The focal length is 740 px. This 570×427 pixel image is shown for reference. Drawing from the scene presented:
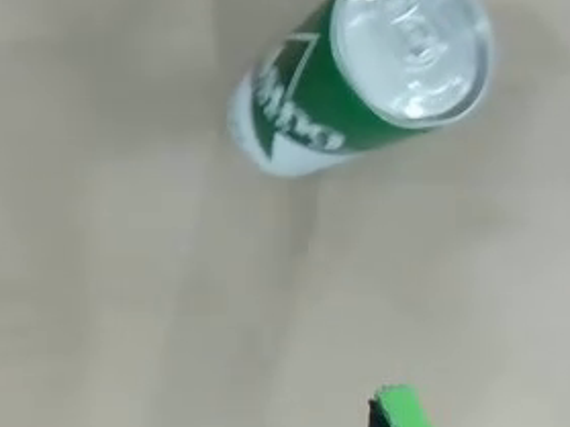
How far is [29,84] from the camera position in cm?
30.4

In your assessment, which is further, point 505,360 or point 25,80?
point 505,360

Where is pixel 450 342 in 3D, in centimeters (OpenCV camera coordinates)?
(8.2, 6.2, 35.4)

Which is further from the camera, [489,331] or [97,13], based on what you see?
[489,331]

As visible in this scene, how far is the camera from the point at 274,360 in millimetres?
330

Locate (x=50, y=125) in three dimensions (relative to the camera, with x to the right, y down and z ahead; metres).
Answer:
(-0.100, -0.038, 0.306)

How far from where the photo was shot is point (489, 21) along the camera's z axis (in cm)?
36.5

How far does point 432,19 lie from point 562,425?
258 millimetres

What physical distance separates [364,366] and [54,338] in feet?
0.466

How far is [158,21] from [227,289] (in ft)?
0.403

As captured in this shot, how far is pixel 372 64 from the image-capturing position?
20.5 cm

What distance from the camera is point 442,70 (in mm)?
210

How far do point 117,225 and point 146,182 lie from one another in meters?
0.022

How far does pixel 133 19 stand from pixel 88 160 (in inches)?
2.61

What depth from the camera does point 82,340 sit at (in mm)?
307

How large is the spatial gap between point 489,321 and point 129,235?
0.181 metres

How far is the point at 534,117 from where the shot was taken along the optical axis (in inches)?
14.58

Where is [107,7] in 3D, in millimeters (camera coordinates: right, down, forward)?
(-77, -92, 314)

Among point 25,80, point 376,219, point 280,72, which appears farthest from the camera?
point 376,219

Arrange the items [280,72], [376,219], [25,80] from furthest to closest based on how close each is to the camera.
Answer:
1. [376,219]
2. [25,80]
3. [280,72]

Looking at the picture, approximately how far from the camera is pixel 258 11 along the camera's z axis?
332mm

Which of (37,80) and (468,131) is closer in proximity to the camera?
(37,80)

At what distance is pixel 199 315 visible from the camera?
1.053ft
